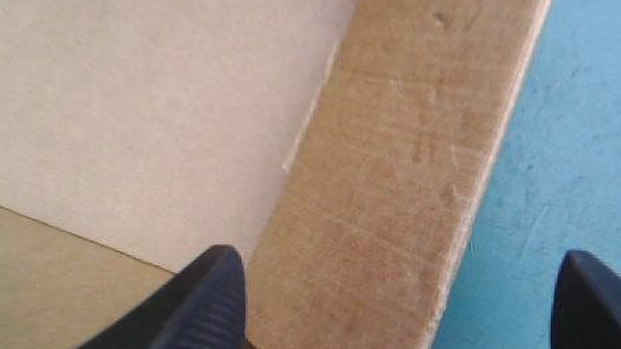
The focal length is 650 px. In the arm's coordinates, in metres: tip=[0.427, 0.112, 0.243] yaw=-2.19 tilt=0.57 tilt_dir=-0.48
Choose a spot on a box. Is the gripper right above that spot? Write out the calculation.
Box: pixel (255, 43)
Going straight down, the gripper lands at: (414, 281)
Gap right in the picture ≈ -0.079 m
Gap up in the picture ≈ 0.102 m
Picture right, in the arm's axes = (cos(yaw), sin(yaw)) = (cos(-2.19), sin(-2.19)) = (-0.580, -0.814)
Picture up, in the arm's axes = (-sin(yaw), cos(yaw)) = (0.814, -0.580)
Move = gap right * picture right + gap up * picture up = -0.079 * (-0.580, -0.814) + 0.102 * (0.814, -0.580) = (0.129, 0.005) m
New position = tip + move = (0.427, 0.112) + (0.129, 0.005) = (0.556, 0.117) m
Length of the move = sqrt(0.129^2 + 0.005^2) = 0.129 m
Lined up (within 0.02 m)? 0.129 >= 0.02, so no
